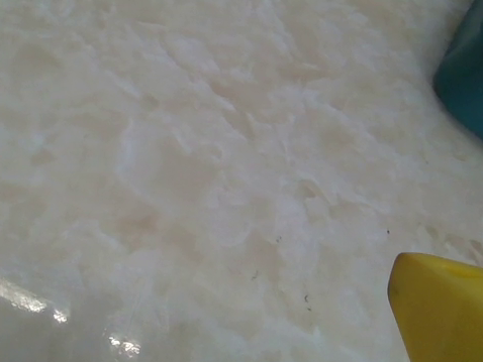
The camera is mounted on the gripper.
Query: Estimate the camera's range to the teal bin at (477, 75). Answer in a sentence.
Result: The teal bin at (477, 75) appears at a camera distance of 29.2 cm.
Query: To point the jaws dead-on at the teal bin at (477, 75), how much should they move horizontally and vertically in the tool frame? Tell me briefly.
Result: The gripper should go 21.2 cm right and 2.2 cm down.
